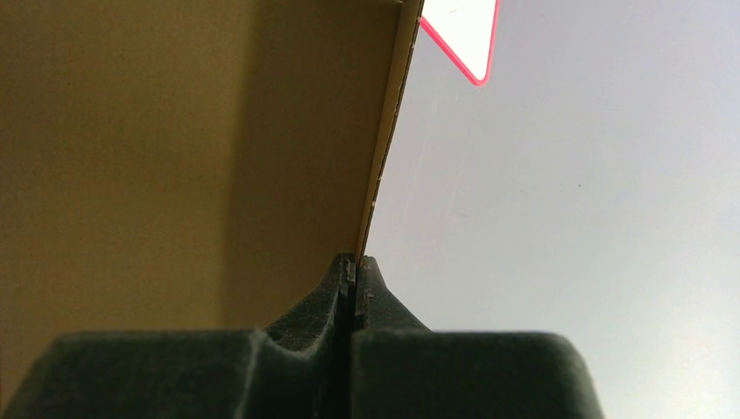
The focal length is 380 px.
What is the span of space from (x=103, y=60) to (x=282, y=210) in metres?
0.084

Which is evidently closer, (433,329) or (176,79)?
(176,79)

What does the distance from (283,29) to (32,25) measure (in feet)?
0.282

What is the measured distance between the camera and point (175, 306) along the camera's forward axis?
171 millimetres

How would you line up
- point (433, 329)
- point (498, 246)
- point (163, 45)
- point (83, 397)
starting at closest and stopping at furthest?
point (83, 397) → point (163, 45) → point (498, 246) → point (433, 329)

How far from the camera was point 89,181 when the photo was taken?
151 mm

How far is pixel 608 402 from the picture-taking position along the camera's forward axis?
0.682 m

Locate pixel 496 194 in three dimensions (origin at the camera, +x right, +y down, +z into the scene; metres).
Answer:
(0.200, -0.024, 0.603)

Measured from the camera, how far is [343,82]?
5.65 inches

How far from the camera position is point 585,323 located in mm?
646

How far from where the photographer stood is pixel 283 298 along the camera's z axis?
6.50 inches

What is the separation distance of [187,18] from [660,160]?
2.204 ft

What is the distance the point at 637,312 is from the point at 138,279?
741mm

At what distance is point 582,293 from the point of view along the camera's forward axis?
0.632 metres

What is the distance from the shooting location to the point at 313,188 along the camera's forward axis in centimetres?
15.3

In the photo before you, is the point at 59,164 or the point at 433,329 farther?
the point at 433,329

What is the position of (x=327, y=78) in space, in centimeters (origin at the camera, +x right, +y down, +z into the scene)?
(-1.6, -4.9, 14.4)

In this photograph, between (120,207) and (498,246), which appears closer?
(120,207)

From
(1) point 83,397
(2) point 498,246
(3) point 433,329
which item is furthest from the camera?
(3) point 433,329

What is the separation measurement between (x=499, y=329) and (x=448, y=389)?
69.1cm

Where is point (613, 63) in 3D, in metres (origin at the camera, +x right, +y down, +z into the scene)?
(0.356, -0.213, 0.550)

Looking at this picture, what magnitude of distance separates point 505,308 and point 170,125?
622mm

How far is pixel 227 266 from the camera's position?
0.164 metres
